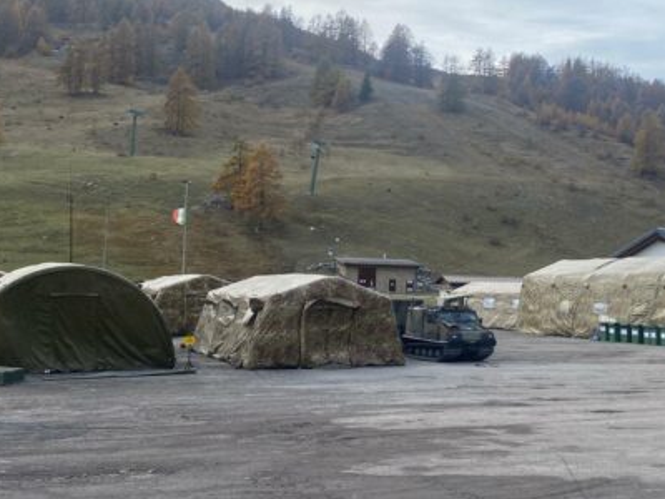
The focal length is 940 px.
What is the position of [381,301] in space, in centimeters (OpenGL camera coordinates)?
(140, -149, -2682)

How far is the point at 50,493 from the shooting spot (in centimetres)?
1087

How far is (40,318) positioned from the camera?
23.5m

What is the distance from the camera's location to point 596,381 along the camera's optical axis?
2412 centimetres

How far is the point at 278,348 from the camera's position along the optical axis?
2560 cm

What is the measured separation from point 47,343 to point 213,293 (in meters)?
7.80

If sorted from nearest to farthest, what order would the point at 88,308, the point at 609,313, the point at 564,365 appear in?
the point at 88,308, the point at 564,365, the point at 609,313

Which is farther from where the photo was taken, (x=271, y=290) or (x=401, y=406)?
(x=271, y=290)

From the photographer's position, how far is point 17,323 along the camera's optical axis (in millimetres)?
23189

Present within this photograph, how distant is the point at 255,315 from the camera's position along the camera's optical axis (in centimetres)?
2580

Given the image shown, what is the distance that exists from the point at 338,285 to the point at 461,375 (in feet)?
13.7

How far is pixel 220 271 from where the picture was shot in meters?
78.6

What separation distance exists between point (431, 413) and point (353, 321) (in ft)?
29.7

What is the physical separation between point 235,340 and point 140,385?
5.45 meters

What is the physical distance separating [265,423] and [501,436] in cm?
402

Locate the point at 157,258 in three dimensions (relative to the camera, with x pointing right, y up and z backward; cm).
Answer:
(-1445, -76, -7892)

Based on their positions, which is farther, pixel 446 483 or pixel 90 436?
pixel 90 436

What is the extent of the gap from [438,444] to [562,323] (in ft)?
105

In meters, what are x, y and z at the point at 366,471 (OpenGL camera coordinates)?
(0.44, -2.88, -12.23)

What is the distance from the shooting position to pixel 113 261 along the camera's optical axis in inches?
3010

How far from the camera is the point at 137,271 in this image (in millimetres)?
74583

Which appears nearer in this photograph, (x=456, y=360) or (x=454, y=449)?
(x=454, y=449)

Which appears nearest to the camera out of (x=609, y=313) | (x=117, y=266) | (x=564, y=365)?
(x=564, y=365)
